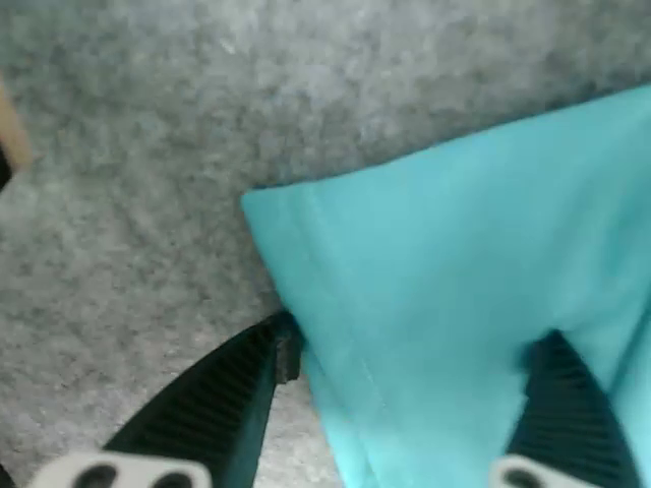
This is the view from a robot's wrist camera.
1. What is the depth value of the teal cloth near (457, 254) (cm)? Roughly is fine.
11 centimeters
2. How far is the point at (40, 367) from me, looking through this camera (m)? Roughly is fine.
0.14 meters
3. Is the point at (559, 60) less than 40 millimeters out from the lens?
No
